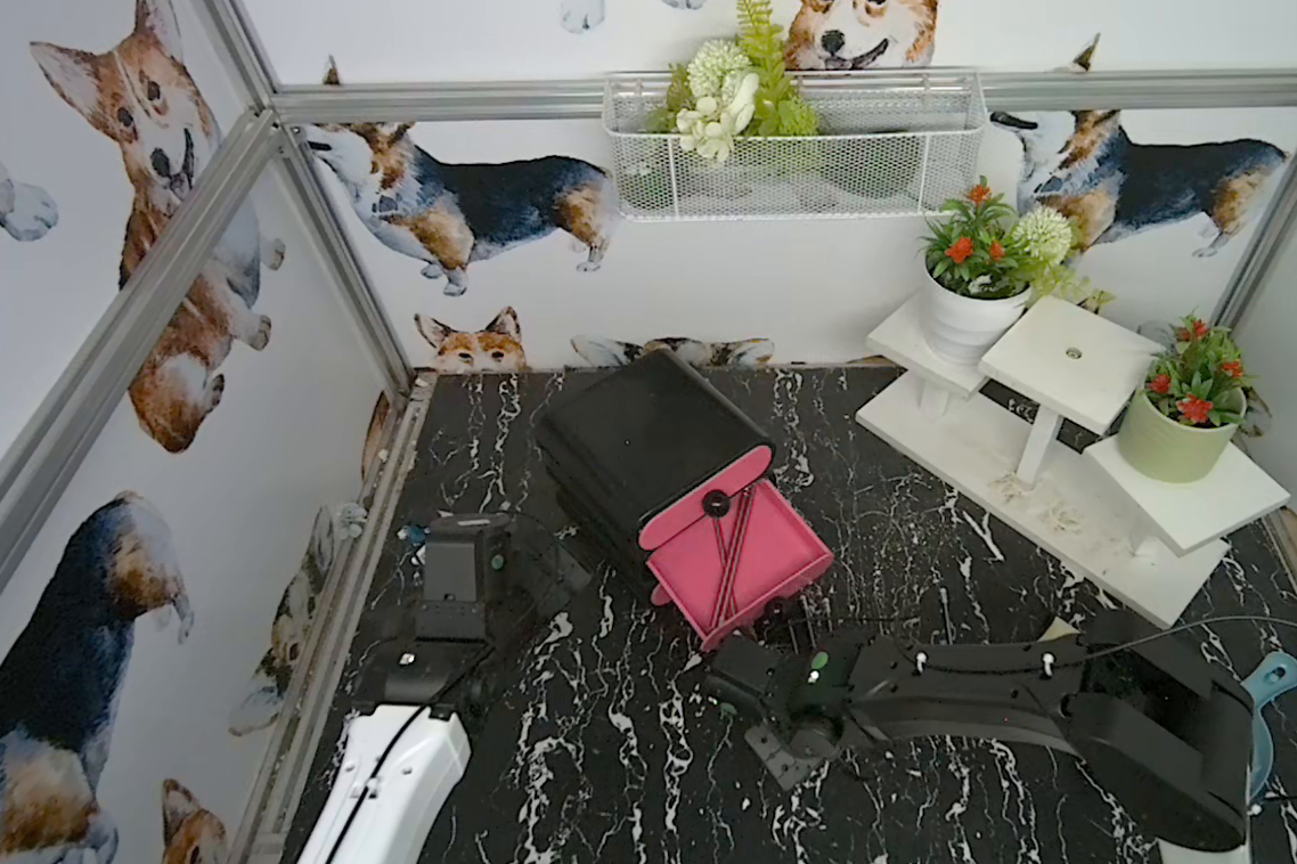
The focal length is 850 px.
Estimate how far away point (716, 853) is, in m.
0.823
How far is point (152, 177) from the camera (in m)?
0.772
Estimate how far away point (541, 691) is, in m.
0.934
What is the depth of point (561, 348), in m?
1.254
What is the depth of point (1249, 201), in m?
1.084
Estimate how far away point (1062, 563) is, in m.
1.024
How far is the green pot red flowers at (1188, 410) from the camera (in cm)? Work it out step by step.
Opposite edges: (1144, 374), (1231, 446)
Physical size ≈ 10.8 cm
Apparent size = √((1231 − 1144)² + (446 − 374)²) = 113 px
Distance = focal length × physical size ÷ apparent size = 850 × 10.8 ÷ 113 = 81.2 cm
